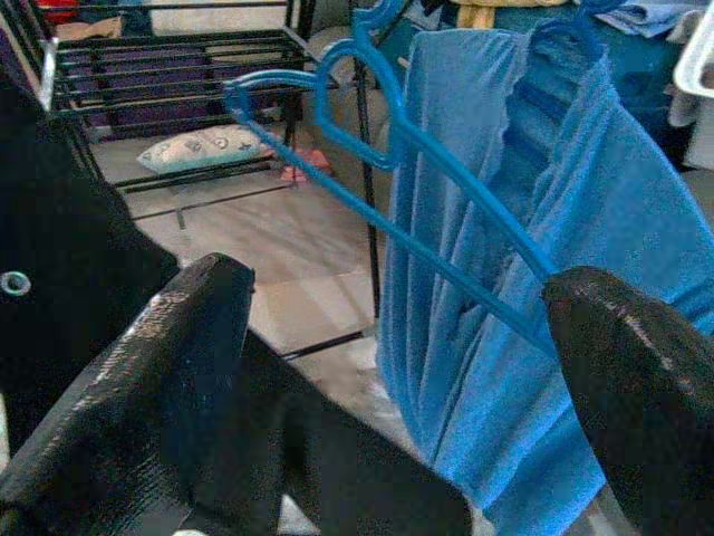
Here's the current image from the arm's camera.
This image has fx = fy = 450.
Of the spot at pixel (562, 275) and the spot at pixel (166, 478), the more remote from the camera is the spot at pixel (562, 275).
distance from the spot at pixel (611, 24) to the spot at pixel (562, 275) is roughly 67.9 centimetres
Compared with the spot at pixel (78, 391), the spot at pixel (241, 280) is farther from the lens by 3.4 centimetres.
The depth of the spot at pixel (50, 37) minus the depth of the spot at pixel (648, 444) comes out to 85.2 centimetres.
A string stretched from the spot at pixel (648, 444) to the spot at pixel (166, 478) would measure 7.2 centimetres.
